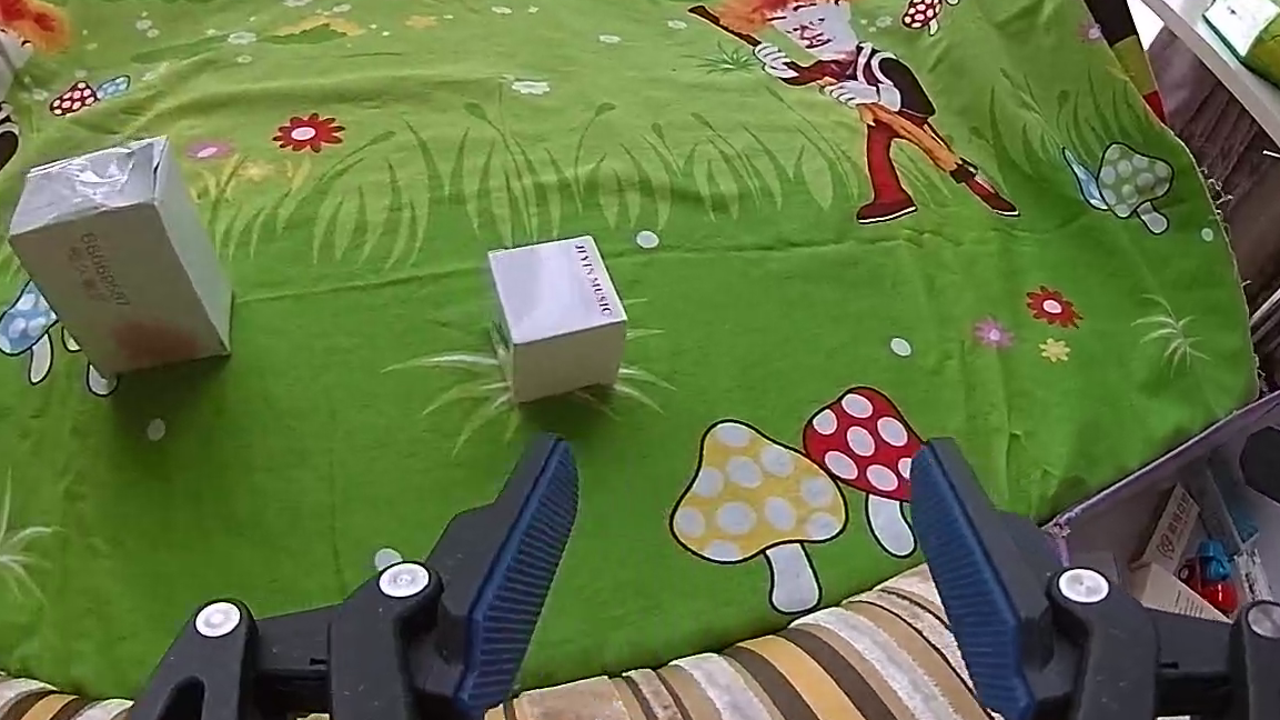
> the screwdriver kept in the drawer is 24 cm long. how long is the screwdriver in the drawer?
the screwdriver is 24 cm long.
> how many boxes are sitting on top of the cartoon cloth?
two boxes
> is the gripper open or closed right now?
the gripper is open.
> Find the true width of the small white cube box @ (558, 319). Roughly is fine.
42 mm
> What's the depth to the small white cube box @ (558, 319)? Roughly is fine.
222 mm
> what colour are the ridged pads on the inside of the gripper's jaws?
dark blue
